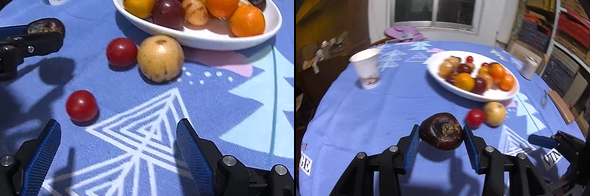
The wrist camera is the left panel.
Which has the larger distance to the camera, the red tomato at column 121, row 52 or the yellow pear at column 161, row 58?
The red tomato.

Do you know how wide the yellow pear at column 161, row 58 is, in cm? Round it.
About 4 cm.

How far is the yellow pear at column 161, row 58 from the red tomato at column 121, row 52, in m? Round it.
About 0.04 m.

